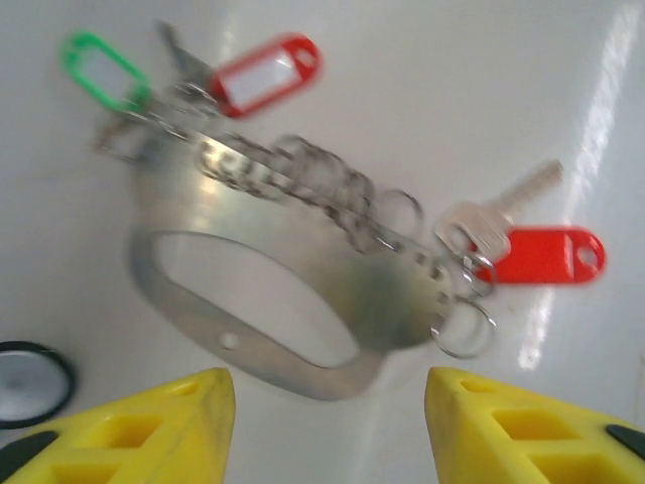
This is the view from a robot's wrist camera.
In this photo, of the green-tagged key @ (102, 69) and the red tag @ (544, 255), the more distant one is the green-tagged key.
The distance between the lens and pixel (629, 283) is 0.148 meters.
In the real scene, the red-tagged key @ (264, 76) and the red tag @ (544, 255) are separated by 0.134 meters, point to point.
The direct distance between pixel (158, 434) and the green-tagged key @ (102, 69) works out to 0.175 meters.
